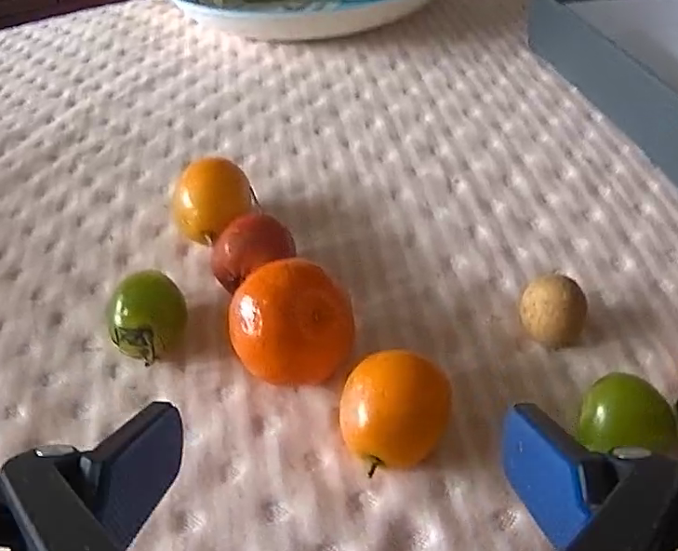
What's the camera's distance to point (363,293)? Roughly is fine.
25 cm
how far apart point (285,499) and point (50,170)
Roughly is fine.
22 cm
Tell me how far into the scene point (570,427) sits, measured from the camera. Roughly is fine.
20 cm
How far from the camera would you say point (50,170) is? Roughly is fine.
33 cm
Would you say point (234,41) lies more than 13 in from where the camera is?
yep
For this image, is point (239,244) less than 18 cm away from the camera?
nope
